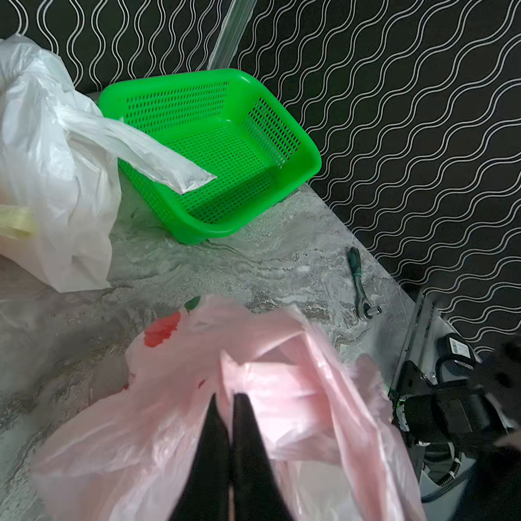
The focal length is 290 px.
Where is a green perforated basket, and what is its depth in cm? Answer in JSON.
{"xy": [214, 114], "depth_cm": 63.0}
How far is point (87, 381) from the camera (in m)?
0.32
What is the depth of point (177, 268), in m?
0.44
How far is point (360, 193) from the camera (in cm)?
69.4
